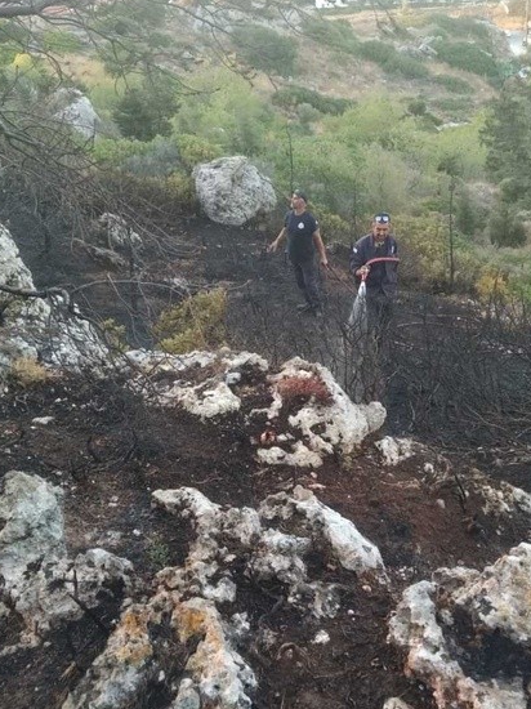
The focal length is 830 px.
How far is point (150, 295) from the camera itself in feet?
32.2

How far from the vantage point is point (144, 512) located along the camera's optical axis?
424 cm

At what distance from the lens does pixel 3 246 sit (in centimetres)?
673

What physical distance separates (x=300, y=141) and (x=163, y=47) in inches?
453

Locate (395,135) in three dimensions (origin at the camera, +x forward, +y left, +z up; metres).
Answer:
(18.19, -2.84, 4.74)

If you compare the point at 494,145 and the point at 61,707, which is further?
the point at 494,145

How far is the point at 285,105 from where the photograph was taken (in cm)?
2465

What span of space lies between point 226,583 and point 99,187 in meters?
2.19

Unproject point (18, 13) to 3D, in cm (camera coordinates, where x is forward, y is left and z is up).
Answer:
(408, 115, 159)

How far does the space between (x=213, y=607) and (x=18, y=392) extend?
8.78 ft

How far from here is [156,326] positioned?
847cm

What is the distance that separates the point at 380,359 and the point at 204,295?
9.79ft

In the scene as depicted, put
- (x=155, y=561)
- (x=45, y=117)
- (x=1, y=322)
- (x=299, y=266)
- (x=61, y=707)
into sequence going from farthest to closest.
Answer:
(x=299, y=266)
(x=1, y=322)
(x=45, y=117)
(x=155, y=561)
(x=61, y=707)

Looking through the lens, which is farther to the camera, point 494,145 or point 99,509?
point 494,145

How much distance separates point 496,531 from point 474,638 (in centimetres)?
99

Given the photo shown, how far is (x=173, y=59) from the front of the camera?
14.3 feet

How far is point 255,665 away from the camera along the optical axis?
10.8 feet

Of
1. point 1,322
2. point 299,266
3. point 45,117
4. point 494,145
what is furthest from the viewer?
point 494,145

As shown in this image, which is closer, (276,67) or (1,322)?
(276,67)

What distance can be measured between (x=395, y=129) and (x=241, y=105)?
13.2 feet

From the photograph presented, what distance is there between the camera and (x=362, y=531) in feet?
13.7

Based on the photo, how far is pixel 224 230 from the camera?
12.7 meters

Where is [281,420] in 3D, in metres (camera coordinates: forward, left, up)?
(4.97, -0.10, -0.40)
